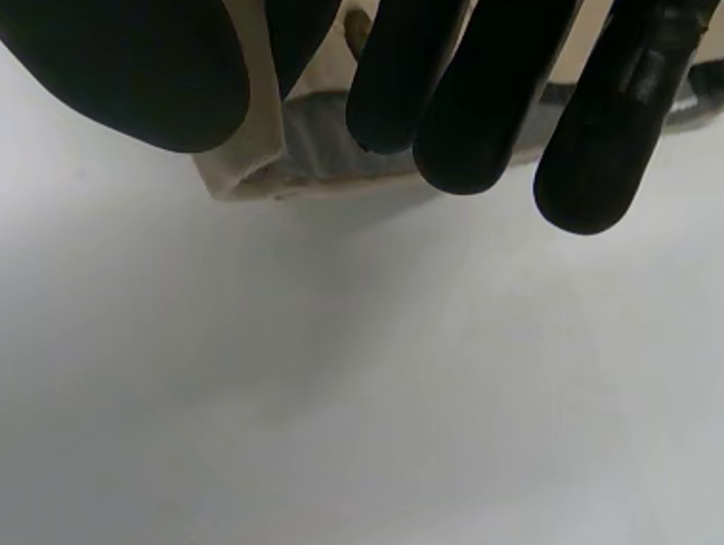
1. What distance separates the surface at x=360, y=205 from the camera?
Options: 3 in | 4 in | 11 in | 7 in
11 in
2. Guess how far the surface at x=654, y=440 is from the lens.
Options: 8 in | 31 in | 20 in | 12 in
12 in
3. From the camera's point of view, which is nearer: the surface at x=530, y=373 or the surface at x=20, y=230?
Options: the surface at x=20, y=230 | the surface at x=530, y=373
the surface at x=20, y=230
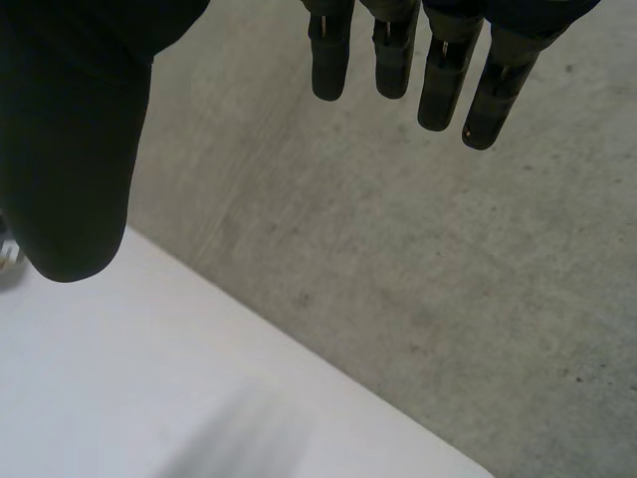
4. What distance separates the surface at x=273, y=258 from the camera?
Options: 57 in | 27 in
27 in
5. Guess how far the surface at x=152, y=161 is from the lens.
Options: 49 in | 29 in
29 in
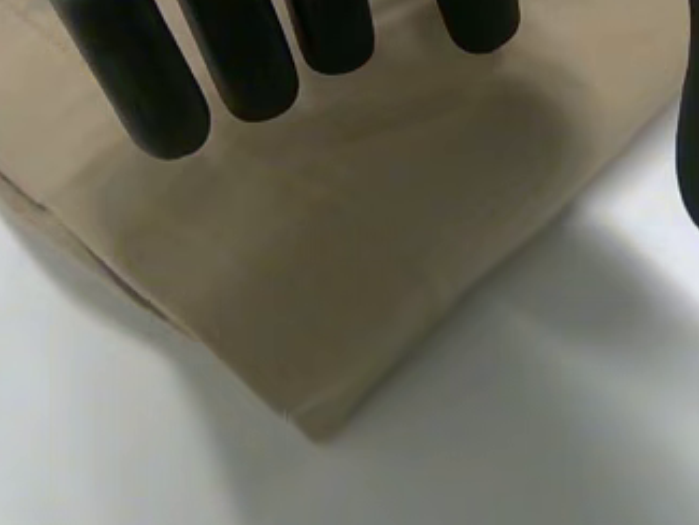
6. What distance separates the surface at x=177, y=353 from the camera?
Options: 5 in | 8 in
8 in
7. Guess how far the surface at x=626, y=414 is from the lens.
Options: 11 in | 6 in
6 in
